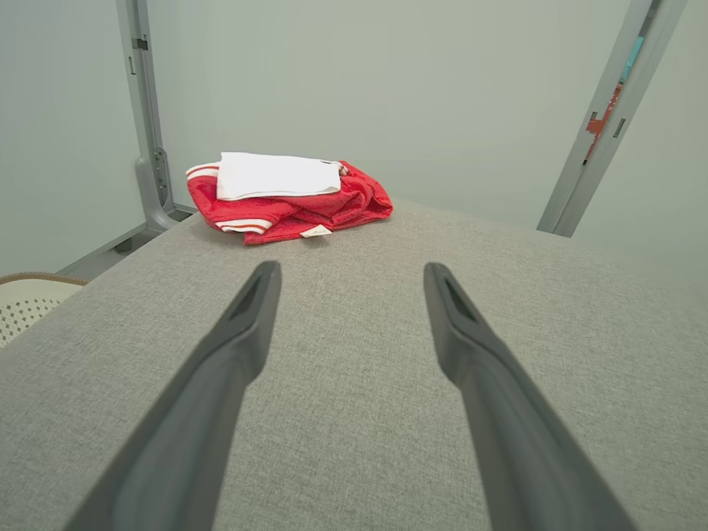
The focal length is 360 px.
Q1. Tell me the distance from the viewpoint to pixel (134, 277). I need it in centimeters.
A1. Approximately 31.5 centimeters.

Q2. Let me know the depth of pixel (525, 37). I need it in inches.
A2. It's 24.8 inches away.

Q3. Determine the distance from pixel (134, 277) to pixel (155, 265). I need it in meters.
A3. approx 0.022 meters

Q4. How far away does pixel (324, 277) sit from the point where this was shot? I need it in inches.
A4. Pixel (324, 277) sits about 13.0 inches away.

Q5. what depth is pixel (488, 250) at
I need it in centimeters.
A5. Roughly 41.1 centimeters from the viewpoint.

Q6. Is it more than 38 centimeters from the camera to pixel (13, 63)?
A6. Yes

